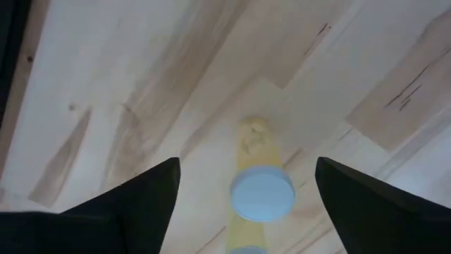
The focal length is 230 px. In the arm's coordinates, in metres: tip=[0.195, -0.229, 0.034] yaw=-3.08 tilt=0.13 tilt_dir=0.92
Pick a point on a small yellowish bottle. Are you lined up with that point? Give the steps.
Small yellowish bottle: pixel (262, 194)
Going straight down, the gripper lands at: (249, 167)
Gap right in the image ≈ 0.006 m
Gap up in the image ≈ -0.001 m
Image right, in the arm's axes = (cos(yaw), sin(yaw)) = (cos(-3.08), sin(-3.08)) = (-0.998, -0.062)
Image up, in the arm's axes = (-sin(yaw), cos(yaw)) = (0.062, -0.998)
Move = gap right × image right + gap up × image up = 0.006 × (-0.998, -0.062) + (-0.001) × (0.062, -0.998) = (-0.006, 0.001) m
Target = tip + move = (0.195, -0.229) + (-0.006, 0.001) = (0.189, -0.228) m
Distance to move = √((-0.006)² + 0.001²) = 0.006 m
Lined up (within 0.02 m)? 0.006 < 0.02, so yes
